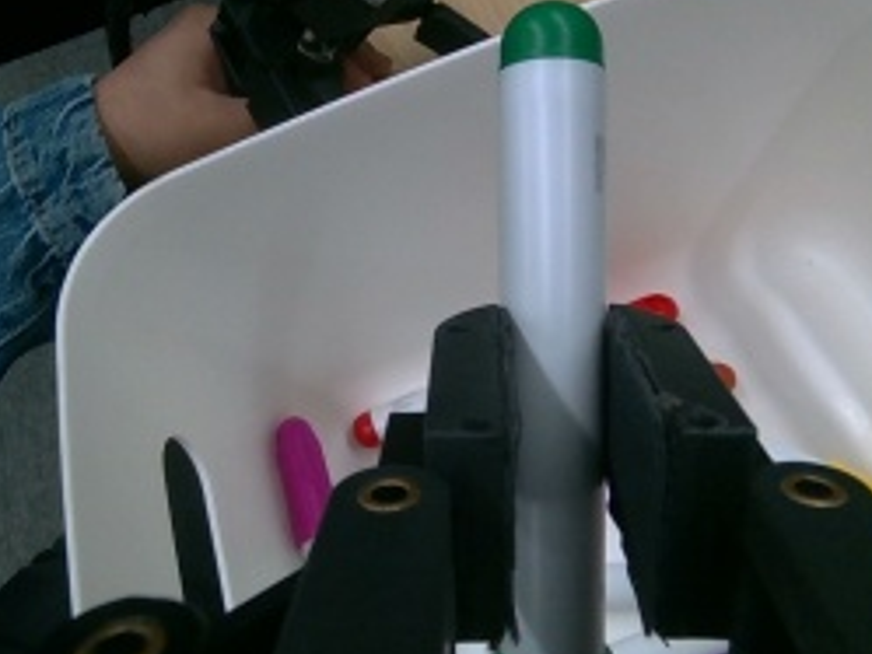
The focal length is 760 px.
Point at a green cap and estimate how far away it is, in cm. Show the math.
Pixel: (555, 29)
Edges: (506, 33), (600, 33)
Size in pixels = 600 - 506 = 94 px
Real size: about 1.3 cm
Distance from the camera = focal length * real size / size in pixels = 760 * 1.3 / 94 = 10.5 cm
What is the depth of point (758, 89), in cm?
24.3
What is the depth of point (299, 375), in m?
0.275
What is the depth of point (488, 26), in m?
0.406
